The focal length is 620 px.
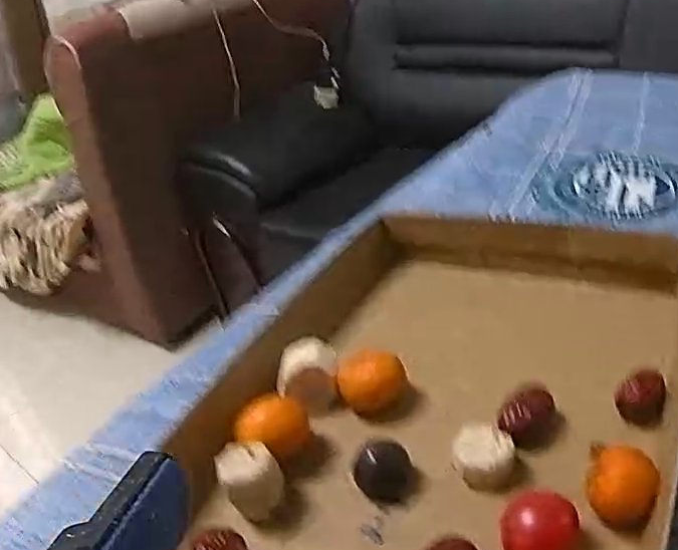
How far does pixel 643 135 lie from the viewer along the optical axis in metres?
0.549

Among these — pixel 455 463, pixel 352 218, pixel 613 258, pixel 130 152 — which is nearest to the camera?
pixel 455 463

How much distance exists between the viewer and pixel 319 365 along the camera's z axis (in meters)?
0.301

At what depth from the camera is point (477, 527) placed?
232mm

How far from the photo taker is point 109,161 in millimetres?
1421

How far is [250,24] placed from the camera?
1.588 meters

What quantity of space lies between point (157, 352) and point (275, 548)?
1612 millimetres

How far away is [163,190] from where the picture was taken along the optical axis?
5.110 feet

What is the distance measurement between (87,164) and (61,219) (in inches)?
13.84

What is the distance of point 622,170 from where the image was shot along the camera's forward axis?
49.0 cm

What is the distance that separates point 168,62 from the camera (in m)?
1.444

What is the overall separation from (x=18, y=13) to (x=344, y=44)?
7.467ft

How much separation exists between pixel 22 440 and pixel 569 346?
1698 mm

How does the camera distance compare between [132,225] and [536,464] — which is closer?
[536,464]

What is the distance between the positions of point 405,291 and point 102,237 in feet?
4.571

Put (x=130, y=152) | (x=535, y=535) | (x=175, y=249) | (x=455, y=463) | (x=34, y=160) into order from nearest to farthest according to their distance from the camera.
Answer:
(x=535, y=535)
(x=455, y=463)
(x=130, y=152)
(x=175, y=249)
(x=34, y=160)

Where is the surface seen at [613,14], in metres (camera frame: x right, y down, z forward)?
(0.611, -0.610, 1.234)

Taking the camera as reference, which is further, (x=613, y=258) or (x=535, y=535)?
(x=613, y=258)

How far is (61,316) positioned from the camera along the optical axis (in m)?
2.097

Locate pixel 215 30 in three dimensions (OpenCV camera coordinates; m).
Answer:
(-0.341, -0.633, 1.515)

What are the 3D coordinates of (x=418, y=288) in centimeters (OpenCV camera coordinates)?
(5.0, 0.9, 39.0)

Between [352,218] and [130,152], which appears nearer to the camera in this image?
[352,218]

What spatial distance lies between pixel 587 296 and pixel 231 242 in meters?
1.279
